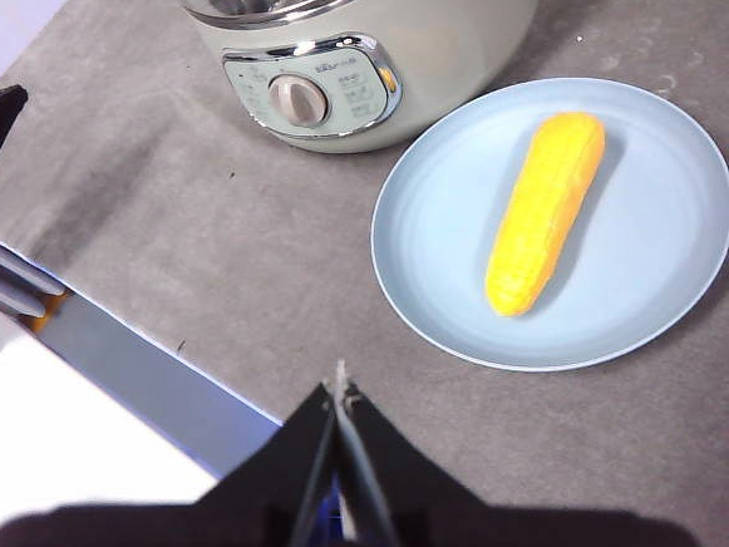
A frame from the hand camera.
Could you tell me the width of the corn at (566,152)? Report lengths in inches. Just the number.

1.4

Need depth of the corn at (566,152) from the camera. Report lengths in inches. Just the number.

12.7

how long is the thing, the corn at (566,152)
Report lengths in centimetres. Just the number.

12.9

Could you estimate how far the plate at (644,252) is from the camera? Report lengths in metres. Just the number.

0.315

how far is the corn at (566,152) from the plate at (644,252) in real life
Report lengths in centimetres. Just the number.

7.0

